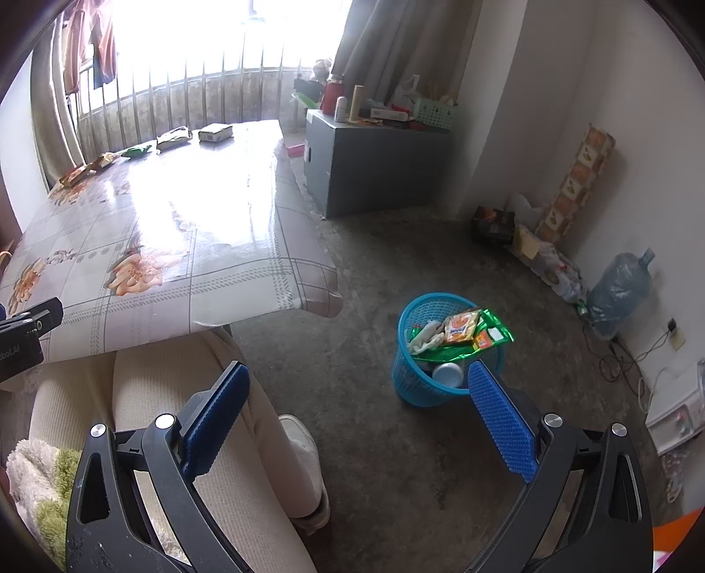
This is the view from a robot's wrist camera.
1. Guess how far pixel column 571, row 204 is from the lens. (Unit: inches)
Around 37.6 in.
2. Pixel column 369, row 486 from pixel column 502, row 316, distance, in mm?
Straight line: 712 mm.
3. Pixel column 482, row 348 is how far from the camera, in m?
Close to 0.482 m.
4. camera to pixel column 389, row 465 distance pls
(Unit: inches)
It's about 20.6 in away.
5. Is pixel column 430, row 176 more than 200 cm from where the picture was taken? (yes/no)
No.
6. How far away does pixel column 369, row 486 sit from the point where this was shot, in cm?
It's roughly 48.4 cm from the lens.
